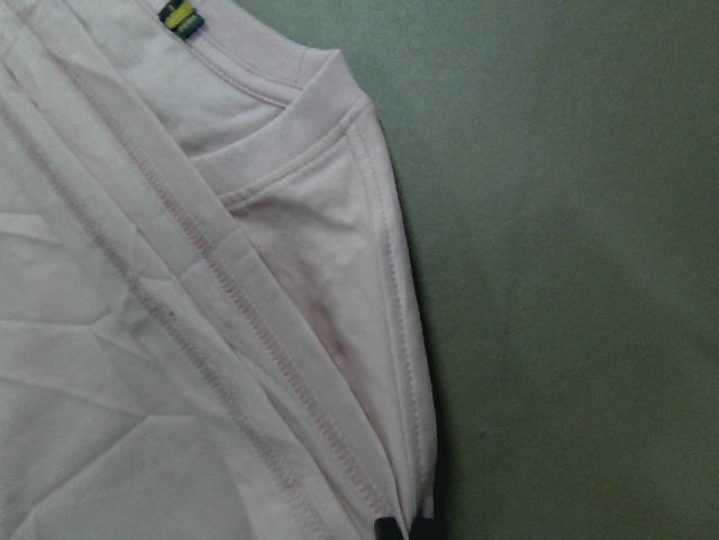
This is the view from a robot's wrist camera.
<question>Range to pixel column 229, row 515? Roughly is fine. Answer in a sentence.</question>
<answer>Seen from the camera, pixel column 229, row 515 lies at a depth of 18 cm.</answer>
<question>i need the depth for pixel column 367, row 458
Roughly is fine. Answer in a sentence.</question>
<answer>Pixel column 367, row 458 appears at a camera distance of 16 cm.</answer>
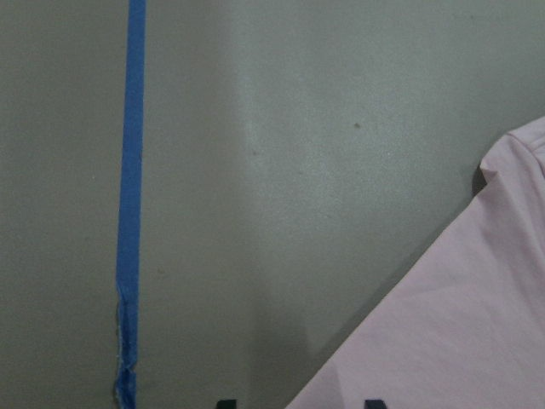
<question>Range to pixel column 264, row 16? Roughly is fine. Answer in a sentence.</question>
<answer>Seen from the camera, pixel column 264, row 16 lies at a depth of 24 cm.</answer>
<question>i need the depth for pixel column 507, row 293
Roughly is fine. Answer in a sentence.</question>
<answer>Pixel column 507, row 293 appears at a camera distance of 20 cm.</answer>
